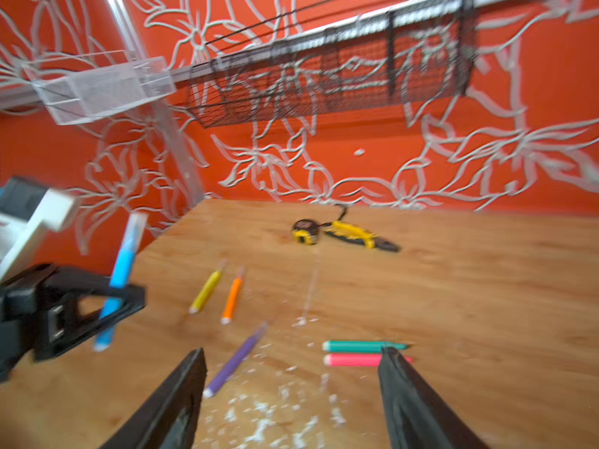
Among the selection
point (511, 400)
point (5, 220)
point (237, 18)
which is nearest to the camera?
point (5, 220)

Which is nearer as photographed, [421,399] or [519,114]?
[421,399]

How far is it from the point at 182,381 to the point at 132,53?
37.12 inches

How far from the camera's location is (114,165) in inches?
27.79

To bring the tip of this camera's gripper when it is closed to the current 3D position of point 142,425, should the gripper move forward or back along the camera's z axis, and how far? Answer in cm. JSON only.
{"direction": "back", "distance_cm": 3.5}

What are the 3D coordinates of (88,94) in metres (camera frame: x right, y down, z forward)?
(-0.444, -0.256, 0.507)

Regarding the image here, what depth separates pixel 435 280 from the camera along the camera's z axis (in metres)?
0.464

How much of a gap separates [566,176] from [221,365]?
739 mm

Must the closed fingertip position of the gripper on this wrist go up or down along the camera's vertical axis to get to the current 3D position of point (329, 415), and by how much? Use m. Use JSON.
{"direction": "down", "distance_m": 0.184}

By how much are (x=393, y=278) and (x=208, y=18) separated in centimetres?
71.3

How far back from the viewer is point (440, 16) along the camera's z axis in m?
0.446

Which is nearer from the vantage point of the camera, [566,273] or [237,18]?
[566,273]

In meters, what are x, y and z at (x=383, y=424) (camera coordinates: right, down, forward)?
(0.102, 0.229, 0.317)

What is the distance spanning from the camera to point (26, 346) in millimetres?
202

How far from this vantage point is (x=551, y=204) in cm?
55.3

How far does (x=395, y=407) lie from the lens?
0.085 metres

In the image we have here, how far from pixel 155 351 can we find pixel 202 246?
0.291 metres

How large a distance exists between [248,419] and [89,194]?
665mm

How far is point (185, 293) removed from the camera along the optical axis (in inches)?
22.22

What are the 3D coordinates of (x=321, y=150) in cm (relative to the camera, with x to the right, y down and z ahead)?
(5.8, -19.3, 69.4)

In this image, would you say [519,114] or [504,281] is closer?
[504,281]

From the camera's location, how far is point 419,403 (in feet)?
0.225

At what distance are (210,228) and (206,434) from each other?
0.523 metres

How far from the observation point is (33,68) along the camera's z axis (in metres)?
0.536

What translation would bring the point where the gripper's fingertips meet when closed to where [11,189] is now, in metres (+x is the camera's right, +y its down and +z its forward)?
(-0.234, -0.075, 0.104)

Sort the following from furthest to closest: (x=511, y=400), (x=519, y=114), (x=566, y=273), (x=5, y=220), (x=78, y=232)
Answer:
(x=78, y=232) → (x=519, y=114) → (x=566, y=273) → (x=511, y=400) → (x=5, y=220)

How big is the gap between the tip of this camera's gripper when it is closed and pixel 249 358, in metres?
0.365
